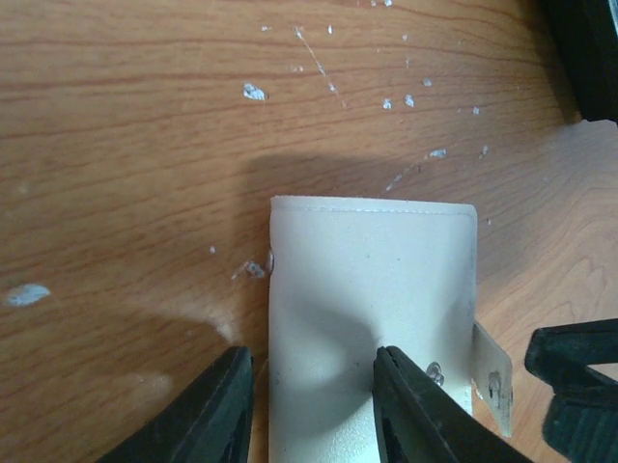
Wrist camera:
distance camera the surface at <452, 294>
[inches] 4.7 inches.
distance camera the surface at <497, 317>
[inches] 7.0 inches.
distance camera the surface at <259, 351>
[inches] 4.0 inches.
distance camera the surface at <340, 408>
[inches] 3.8 inches.
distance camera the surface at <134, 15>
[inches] 3.2 inches.
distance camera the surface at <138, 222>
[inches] 3.3 inches.
